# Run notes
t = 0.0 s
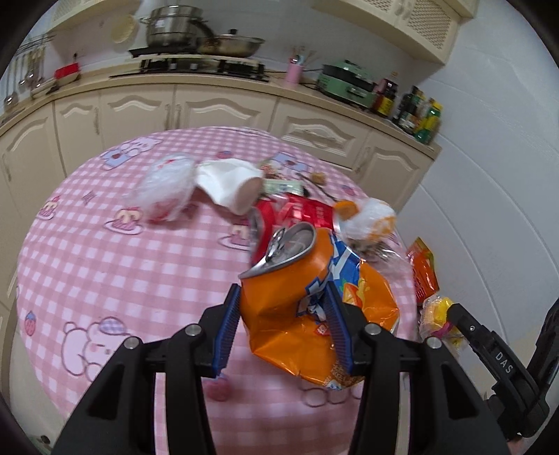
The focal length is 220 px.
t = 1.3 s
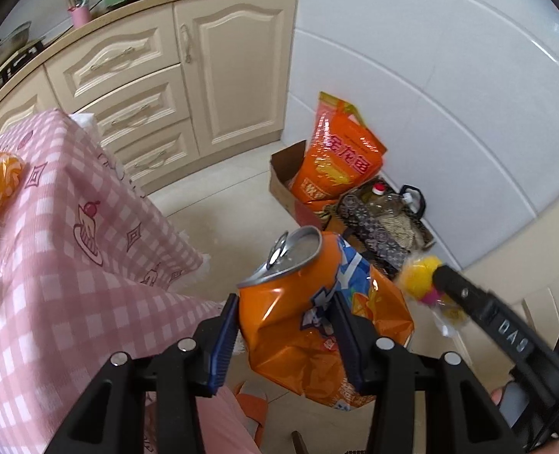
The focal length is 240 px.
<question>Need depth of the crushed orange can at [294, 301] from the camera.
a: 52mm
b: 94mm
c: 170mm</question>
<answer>b</answer>
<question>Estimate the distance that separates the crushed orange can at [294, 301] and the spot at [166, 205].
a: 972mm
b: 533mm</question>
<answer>a</answer>
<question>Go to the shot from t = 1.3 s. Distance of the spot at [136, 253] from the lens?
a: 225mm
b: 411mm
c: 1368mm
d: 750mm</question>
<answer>a</answer>
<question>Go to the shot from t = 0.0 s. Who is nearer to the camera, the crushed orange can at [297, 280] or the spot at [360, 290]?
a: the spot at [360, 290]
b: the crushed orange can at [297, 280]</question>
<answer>b</answer>
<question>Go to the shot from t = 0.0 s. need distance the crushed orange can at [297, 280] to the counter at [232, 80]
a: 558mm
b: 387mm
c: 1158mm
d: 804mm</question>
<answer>d</answer>
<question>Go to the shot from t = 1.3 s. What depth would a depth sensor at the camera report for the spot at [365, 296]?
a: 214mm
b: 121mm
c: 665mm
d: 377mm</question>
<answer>b</answer>
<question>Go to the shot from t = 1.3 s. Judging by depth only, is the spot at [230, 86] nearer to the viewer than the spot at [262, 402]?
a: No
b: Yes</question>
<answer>a</answer>
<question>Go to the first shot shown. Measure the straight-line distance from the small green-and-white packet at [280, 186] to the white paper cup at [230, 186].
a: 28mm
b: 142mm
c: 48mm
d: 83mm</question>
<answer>d</answer>
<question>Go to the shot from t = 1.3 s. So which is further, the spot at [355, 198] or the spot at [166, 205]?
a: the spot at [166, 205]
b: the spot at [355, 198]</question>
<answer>a</answer>
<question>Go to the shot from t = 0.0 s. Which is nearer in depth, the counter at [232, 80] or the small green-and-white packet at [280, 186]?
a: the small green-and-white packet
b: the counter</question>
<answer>a</answer>
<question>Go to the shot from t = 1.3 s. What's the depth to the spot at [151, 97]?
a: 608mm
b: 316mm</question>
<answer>a</answer>
